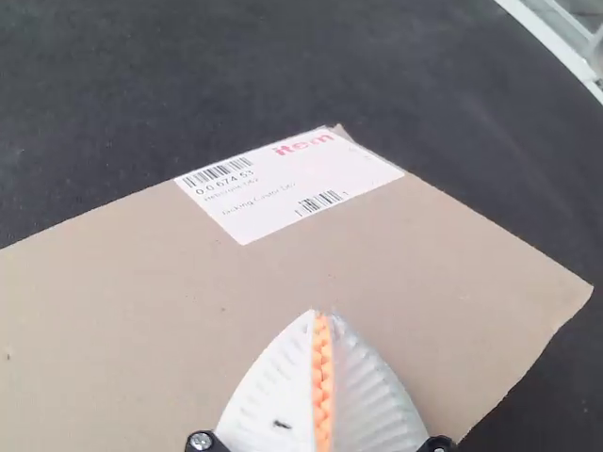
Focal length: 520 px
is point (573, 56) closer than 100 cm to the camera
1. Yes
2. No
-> 1
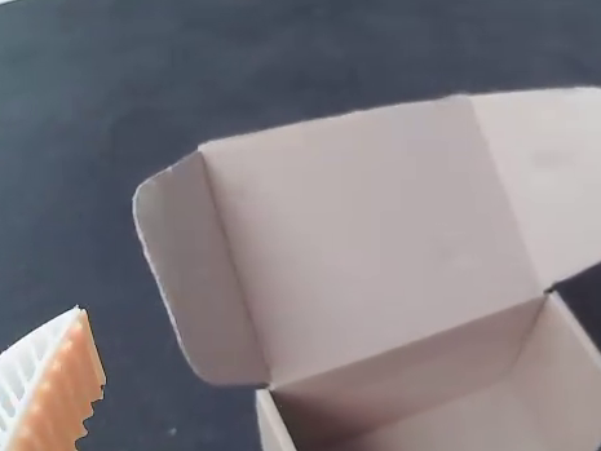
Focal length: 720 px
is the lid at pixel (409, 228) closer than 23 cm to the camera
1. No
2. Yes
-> 1
